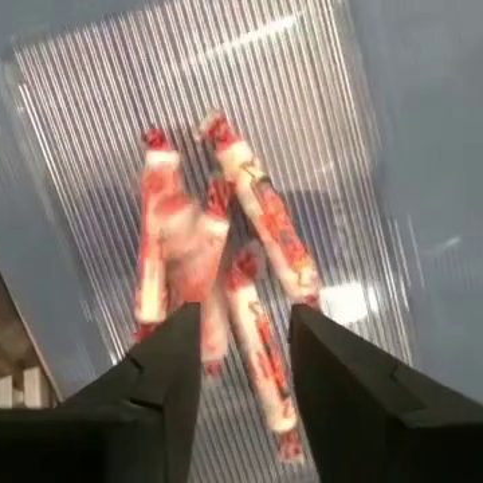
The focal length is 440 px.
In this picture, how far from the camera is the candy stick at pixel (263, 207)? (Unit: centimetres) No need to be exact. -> 16
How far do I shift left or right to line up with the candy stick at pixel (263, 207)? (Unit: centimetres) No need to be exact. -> 1 right
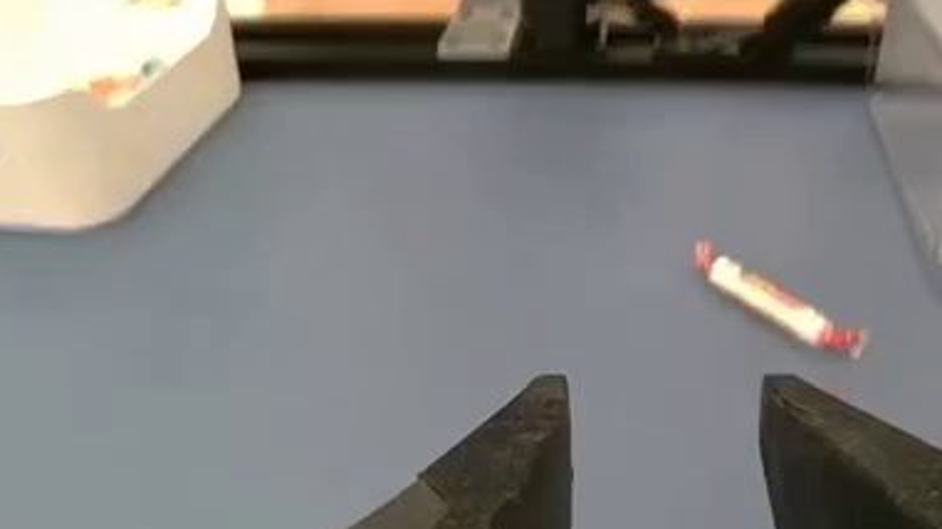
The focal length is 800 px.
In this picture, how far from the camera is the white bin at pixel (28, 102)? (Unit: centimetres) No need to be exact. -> 37
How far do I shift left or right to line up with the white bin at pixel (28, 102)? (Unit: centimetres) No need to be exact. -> 28 left
